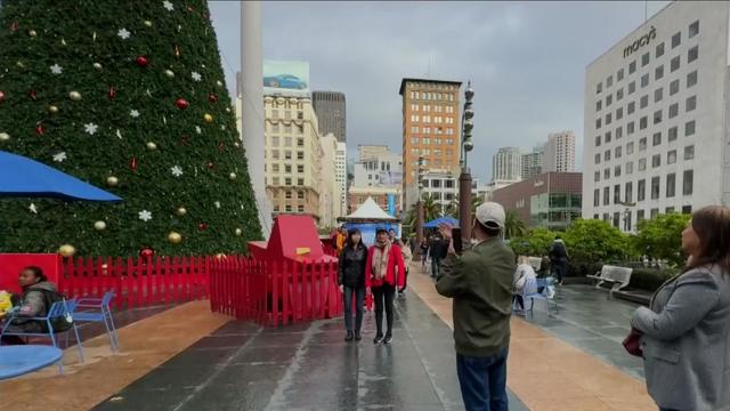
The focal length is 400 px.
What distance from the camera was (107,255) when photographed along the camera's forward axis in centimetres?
865

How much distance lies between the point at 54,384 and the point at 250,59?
514 inches

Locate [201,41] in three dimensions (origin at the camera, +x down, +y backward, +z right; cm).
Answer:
(-421, -1034, -421)

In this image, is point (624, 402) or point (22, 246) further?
point (22, 246)

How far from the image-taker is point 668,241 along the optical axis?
35.2ft

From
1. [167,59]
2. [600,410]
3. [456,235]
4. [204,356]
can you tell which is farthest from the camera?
[167,59]

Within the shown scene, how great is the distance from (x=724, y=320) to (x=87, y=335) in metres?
7.86

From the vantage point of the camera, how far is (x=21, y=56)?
8.55 metres

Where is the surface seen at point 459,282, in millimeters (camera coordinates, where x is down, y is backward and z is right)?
(507, -2645, 620)

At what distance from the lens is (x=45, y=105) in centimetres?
849

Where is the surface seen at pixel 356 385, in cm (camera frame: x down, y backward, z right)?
(198, -443, -9)

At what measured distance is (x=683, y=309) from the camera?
78.4 inches

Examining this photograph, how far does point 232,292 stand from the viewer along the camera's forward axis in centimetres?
776

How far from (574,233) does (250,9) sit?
48.0 ft

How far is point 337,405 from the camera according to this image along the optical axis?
394 cm

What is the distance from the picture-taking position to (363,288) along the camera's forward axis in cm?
612

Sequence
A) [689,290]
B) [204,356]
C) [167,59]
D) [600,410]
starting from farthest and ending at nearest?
1. [167,59]
2. [204,356]
3. [600,410]
4. [689,290]

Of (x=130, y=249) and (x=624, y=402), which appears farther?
(x=130, y=249)

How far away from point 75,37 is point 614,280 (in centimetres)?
1446

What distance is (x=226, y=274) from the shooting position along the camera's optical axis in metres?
7.89

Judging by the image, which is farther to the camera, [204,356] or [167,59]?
[167,59]

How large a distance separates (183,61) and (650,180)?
6504 cm

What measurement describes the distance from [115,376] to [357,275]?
3279 millimetres
